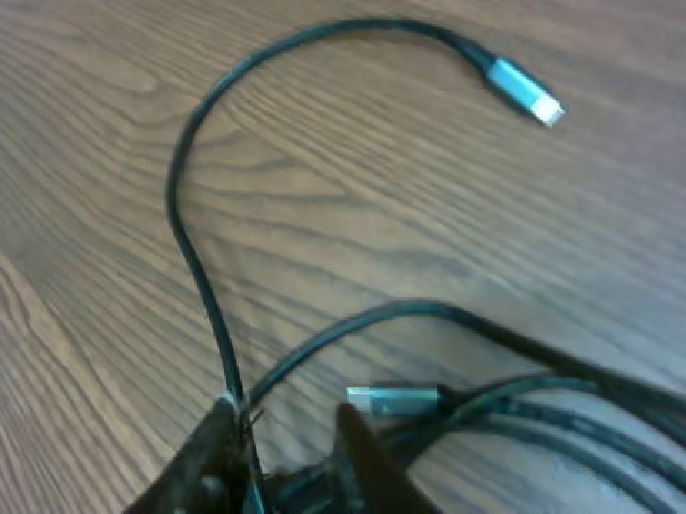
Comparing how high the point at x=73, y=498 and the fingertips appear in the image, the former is lower.
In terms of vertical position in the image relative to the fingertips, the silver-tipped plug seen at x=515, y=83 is further up.
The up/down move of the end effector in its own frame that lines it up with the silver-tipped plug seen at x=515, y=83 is 5.8 centimeters up.
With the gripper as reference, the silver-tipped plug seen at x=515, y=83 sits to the right.
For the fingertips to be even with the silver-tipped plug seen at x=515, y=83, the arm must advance 10.8 centimeters.
